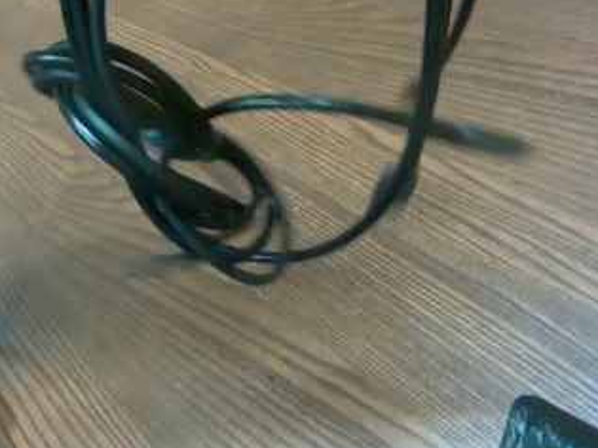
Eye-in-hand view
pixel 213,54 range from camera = 0.613 m
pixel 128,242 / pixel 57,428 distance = 0.154 m
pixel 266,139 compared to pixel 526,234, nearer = pixel 526,234
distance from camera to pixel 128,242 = 0.496 m
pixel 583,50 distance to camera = 0.486 m
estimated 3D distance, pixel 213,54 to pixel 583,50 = 0.324 m
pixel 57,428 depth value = 0.414 m
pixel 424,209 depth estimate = 0.441 m
